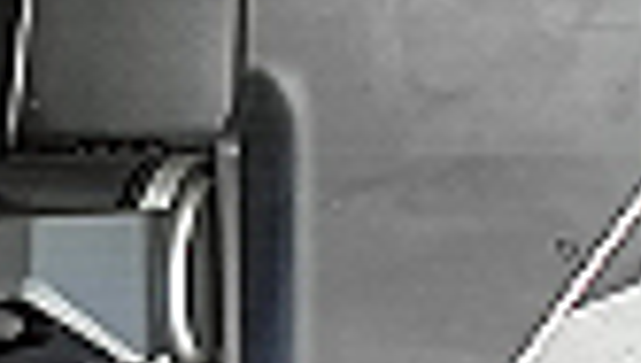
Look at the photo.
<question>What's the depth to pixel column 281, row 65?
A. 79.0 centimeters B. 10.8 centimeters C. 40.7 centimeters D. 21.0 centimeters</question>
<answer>C</answer>
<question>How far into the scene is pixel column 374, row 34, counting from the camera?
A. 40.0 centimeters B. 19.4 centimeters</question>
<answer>A</answer>
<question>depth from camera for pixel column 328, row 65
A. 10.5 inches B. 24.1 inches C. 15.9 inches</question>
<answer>C</answer>
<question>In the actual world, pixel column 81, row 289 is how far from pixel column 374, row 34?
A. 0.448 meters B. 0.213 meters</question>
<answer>B</answer>
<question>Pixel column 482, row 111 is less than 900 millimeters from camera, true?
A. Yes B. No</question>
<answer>A</answer>
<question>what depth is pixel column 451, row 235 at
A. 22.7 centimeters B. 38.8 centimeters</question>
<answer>B</answer>
